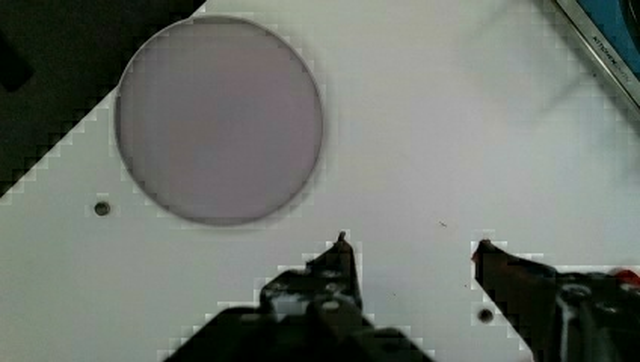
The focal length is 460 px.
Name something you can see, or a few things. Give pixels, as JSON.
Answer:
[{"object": "grey-lilac round plate", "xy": [219, 119]}]

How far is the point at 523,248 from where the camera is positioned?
0.577 m

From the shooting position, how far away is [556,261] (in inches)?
22.80

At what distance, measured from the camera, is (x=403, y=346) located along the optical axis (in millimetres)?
86

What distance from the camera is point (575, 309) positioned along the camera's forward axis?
11.6 centimetres
